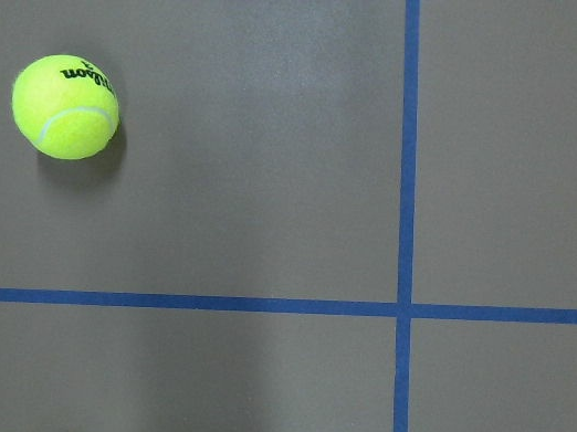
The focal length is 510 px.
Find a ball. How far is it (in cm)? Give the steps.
Pixel: (64, 102)
Endpoints: (12, 107), (117, 107)
Span in the image = 117 - 12 = 105 px
True span: about 6.7 cm
Depth = focal length * true span / span in the image = 510 * 6.7 / 105 = 32.5 cm
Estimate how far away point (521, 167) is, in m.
0.362
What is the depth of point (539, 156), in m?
0.361
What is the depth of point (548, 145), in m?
0.361
